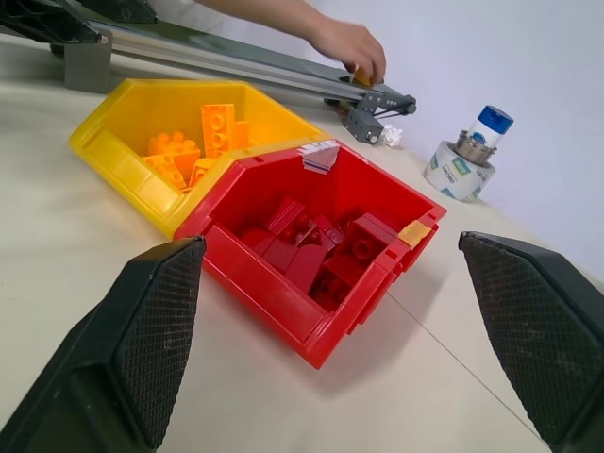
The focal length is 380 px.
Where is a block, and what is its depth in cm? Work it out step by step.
Pixel: (217, 117)
Edges: (203, 132), (234, 130)
Apparent span = sqrt((234 - 203)^2 + (132 - 130)^2) = 31 px
Physical span ≈ 2.9 cm
Distance = focal length * physical span / apparent span = 380 * 2.9 / 31 = 35.5 cm
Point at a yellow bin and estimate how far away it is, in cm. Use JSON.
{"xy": [143, 109], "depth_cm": 28.4}
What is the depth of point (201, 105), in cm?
33.2
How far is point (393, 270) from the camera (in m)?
0.219
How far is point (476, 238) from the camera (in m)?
0.096
